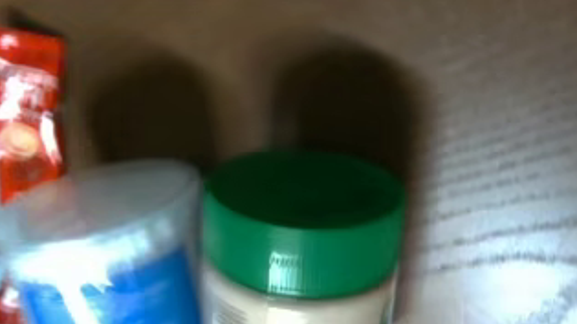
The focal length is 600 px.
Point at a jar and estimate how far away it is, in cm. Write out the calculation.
Position in the image: (303, 213)
Edges: (206, 295), (392, 295)
Size in the image = 392 - 206 = 186 px
True size ≈ 5.9 cm
Distance = focal length × true size / size in the image = 600 × 5.9 / 186 = 19.0 cm
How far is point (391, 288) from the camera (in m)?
0.19
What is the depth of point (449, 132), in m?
0.20
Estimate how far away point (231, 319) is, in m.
0.18
